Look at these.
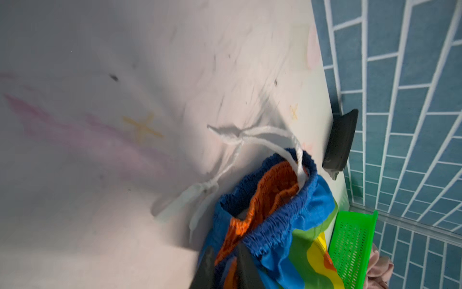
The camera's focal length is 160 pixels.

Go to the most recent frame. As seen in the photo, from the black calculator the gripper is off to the left.
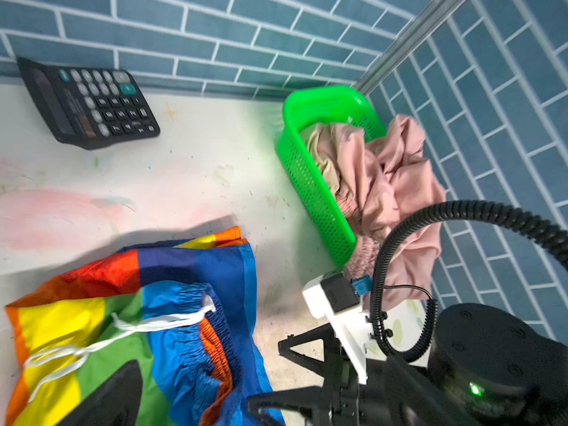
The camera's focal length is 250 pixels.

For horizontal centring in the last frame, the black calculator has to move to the right.
